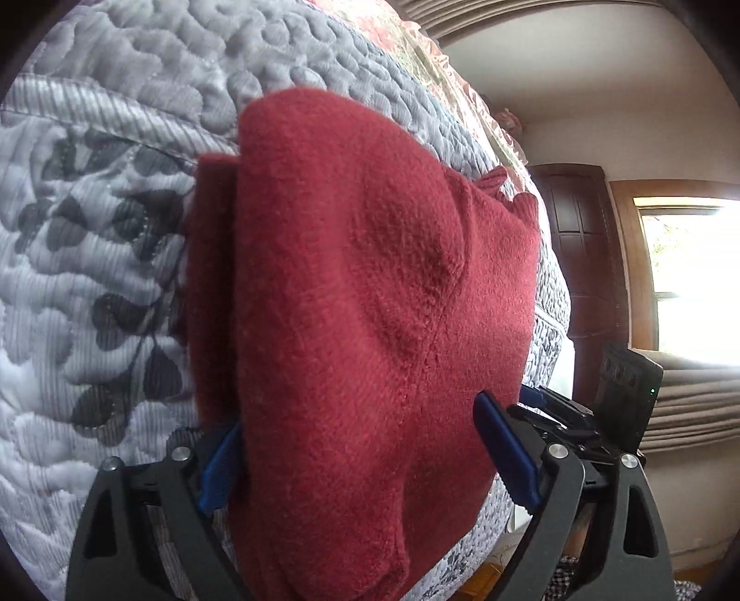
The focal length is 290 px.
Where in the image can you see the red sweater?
[351,296]

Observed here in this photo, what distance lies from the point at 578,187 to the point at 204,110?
1752 millimetres

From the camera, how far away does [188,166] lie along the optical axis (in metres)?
0.08

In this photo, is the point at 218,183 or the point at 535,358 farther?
the point at 535,358

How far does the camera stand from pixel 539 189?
129.0 centimetres

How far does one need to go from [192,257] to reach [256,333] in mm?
42

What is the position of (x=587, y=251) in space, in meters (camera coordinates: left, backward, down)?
(-1.109, -1.118, -0.323)

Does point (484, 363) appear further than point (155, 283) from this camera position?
Yes

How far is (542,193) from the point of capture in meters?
1.28

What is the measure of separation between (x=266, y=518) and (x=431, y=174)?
15.6 cm

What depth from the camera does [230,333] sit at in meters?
0.09

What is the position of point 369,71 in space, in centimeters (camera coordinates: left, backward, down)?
(0.1, -13.9, -16.4)

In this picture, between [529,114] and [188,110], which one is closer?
[188,110]

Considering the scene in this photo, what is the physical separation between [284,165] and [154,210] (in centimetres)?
5.2

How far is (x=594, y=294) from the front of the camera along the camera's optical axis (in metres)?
1.08

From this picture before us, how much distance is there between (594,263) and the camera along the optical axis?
1092 millimetres

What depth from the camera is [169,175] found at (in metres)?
0.07

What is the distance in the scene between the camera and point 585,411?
0.587 ft
